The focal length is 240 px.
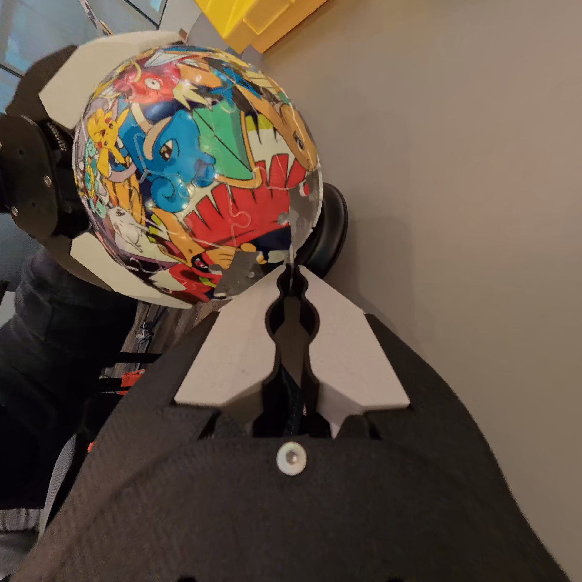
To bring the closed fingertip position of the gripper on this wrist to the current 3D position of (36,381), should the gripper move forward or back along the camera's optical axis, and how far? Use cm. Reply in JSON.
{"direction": "forward", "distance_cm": 11.5}

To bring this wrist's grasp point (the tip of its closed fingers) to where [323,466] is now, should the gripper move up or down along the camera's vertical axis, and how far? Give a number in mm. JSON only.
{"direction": "down", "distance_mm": 50}

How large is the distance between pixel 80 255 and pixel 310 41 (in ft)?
0.98

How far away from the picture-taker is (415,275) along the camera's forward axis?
0.12 meters

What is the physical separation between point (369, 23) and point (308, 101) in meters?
0.07

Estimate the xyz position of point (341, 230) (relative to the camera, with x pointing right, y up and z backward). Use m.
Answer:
(0.031, 0.038, -0.153)

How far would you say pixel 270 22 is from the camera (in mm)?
274

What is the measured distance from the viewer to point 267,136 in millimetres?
96

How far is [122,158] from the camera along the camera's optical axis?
3.49 inches

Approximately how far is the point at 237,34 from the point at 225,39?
3.1 centimetres

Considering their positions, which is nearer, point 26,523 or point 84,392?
point 84,392

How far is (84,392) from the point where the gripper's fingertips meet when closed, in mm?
324

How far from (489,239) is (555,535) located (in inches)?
3.86

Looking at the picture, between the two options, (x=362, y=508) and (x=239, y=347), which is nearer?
(x=362, y=508)

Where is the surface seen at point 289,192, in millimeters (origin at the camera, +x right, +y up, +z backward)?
(0, 42, -103)

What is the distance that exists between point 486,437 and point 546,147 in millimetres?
111

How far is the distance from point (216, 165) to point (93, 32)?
526.0 cm

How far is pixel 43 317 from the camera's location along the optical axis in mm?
243

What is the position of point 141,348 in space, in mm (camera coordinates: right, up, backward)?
(-1932, -744, -3147)

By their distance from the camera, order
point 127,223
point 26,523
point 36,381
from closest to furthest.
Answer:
point 127,223 → point 36,381 → point 26,523

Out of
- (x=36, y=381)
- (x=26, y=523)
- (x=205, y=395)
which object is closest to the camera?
(x=205, y=395)

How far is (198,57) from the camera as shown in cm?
9.5

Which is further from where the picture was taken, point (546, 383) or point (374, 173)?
point (374, 173)

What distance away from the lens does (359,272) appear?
0.473ft

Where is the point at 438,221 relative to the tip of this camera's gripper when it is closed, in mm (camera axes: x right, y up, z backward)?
(71, 19, 35)

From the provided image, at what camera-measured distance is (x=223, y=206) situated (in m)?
0.09

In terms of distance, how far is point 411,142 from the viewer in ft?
0.45
